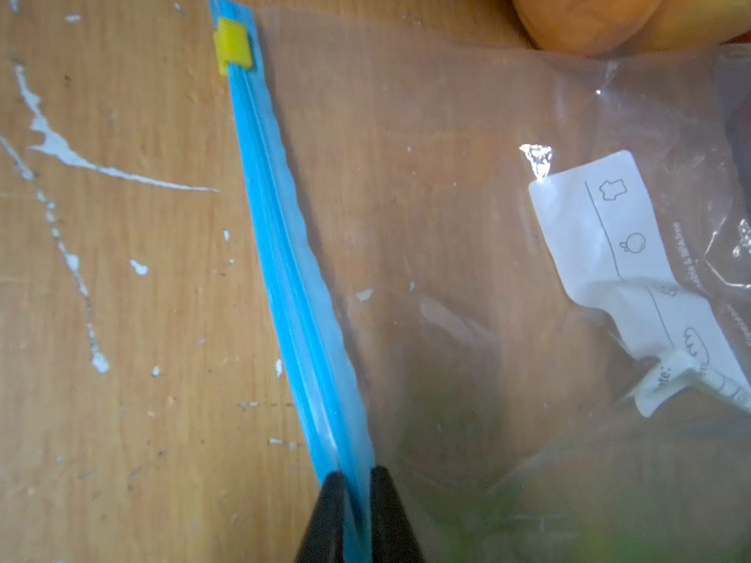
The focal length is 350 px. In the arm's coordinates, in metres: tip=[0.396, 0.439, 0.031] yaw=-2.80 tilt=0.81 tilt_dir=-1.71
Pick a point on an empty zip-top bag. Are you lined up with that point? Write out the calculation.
Empty zip-top bag: pixel (438, 220)
Going straight down, the gripper lands at: (350, 488)
Error right in the image: about 0.042 m
Error up in the image: about 0.084 m
Image right, in the arm's axes = (cos(yaw), sin(yaw)) = (cos(-2.80), sin(-2.80)) = (-0.942, -0.335)
Image up, in the arm's axes = (-sin(yaw), cos(yaw)) = (0.335, -0.942)
Move = error right * image right + error up * image up = 0.042 * (-0.942, -0.335) + 0.084 * (0.335, -0.942) = (-0.011, -0.093) m
Target = tip + move = (0.396, 0.439) + (-0.011, -0.093) = (0.385, 0.346) m
Distance to move = sqrt((-0.011)^2 + (-0.093)^2) = 0.094 m
Lined up (within 0.02 m)? 0.094 >= 0.02, so no
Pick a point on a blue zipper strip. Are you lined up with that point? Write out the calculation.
Blue zipper strip: pixel (281, 247)
Going straight down, the gripper lands at: (350, 488)
Error right in the image: about -0.020 m
Error up in the image: about 0.063 m
Image right, in the arm's axes = (cos(yaw), sin(yaw)) = (cos(-2.80), sin(-2.80)) = (-0.942, -0.335)
Image up, in the arm's axes = (-sin(yaw), cos(yaw)) = (0.335, -0.942)
Move = error right * image right + error up * image up = -0.020 * (-0.942, -0.335) + 0.063 * (0.335, -0.942) = (0.040, -0.053) m
Target = tip + move = (0.396, 0.439) + (0.040, -0.053) = (0.436, 0.386) m
Distance to move = sqrt(0.040^2 + (-0.053)^2) = 0.066 m
Lined up (within 0.02 m)? 0.066 >= 0.02, so no
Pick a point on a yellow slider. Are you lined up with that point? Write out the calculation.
Yellow slider: pixel (235, 46)
Going straight down, the gripper lands at: (350, 488)
Error right in the image: about -0.039 m
Error up in the image: about 0.127 m
Image right, in the arm's axes = (cos(yaw), sin(yaw)) = (cos(-2.80), sin(-2.80)) = (-0.942, -0.335)
Image up, in the arm's axes = (-sin(yaw), cos(yaw)) = (0.335, -0.942)
Move = error right * image right + error up * image up = -0.039 * (-0.942, -0.335) + 0.127 * (0.335, -0.942) = (0.079, -0.107) m
Target = tip + move = (0.396, 0.439) + (0.079, -0.107) = (0.475, 0.332) m
Distance to move = sqrt(0.079^2 + (-0.107)^2) = 0.133 m
Lined up (within 0.02 m)? 0.133 >= 0.02, so no
